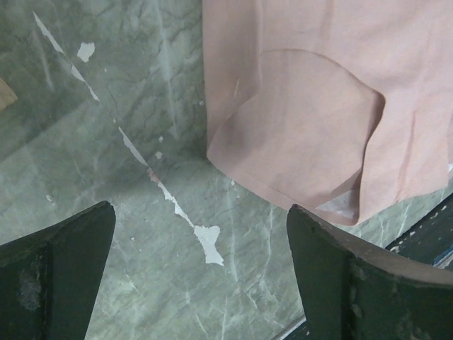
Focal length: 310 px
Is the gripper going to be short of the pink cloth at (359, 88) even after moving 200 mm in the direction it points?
no
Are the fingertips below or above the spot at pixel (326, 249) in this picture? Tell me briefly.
The fingertips appear above the spot at pixel (326, 249) in the picture.
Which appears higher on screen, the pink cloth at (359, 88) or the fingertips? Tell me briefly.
In the frame, the pink cloth at (359, 88) appears higher than the fingertips.
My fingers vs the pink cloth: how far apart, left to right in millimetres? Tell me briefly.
Around 102 mm to the right.
